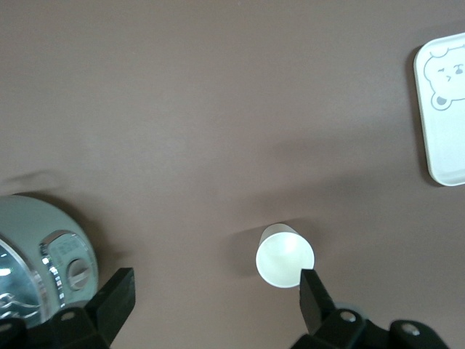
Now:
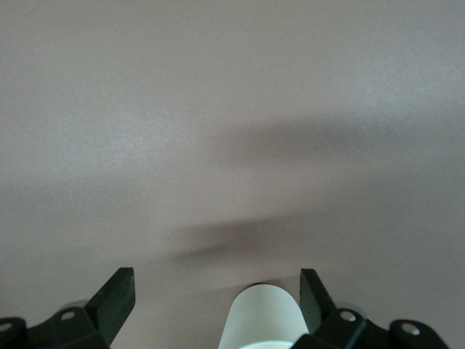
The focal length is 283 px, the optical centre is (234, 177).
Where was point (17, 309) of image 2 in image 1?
[150, 243]
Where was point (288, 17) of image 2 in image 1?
[282, 90]
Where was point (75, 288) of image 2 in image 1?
[179, 231]
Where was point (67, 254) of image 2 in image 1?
[175, 213]
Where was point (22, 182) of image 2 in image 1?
[153, 177]
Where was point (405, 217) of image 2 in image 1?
[348, 185]
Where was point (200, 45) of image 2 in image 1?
[240, 105]
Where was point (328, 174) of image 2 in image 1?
[307, 165]
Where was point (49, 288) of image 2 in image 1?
[166, 231]
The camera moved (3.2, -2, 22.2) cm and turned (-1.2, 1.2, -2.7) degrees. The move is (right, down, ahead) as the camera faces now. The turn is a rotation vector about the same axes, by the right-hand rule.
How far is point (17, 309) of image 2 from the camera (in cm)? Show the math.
Same point in image 1: (150, 243)
Lens distortion: small
With the camera's turn undone = (150, 243) rotated by (1.2, -1.2, 2.7) degrees = (141, 233)
Disparity in x = 141 - 17 = 124 px
Pixels from centre = 141 - 234 = -93 px
Depth = (focal length × move right - pixels from centre × move ahead) / disparity = (283 × 3.2 - (-93) × 22.2) / 124 = (905.6 - (-2064.6)) / 124 = 2970.2 / 124 = 24.0 cm
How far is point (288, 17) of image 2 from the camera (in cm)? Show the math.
Same point in image 1: (282, 90)
Lens distortion: small
With the camera's turn undone = (282, 90) rotated by (1.2, -1.2, 2.7) degrees = (280, 86)
Disparity in y = 86 - 17 = 69 px
Pixels from centre = 86 - 177 = -91 px
Depth = (focal length × move down - pixels from centre × move ahead) / disparity = (283 × (-2) - (-91) × 22.2) / 69 = (-566 - (-2020.2)) / 69 = 1454.2 / 69 = 21.1 cm
